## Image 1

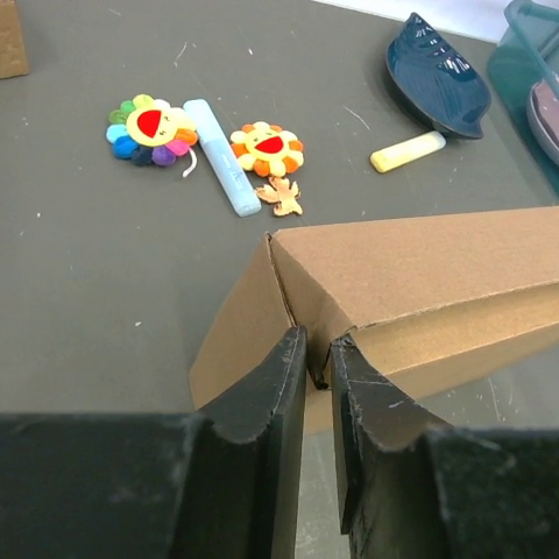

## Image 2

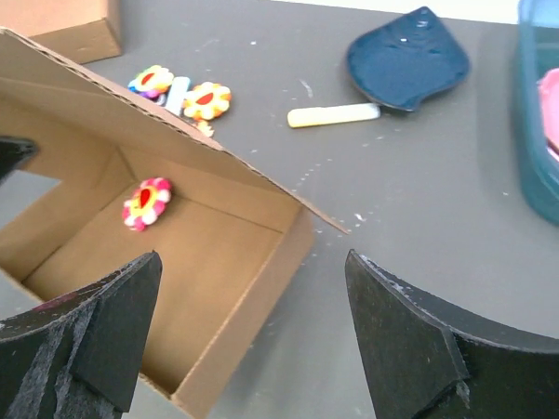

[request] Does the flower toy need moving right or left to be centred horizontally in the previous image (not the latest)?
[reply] Right
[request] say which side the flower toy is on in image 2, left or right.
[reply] Left
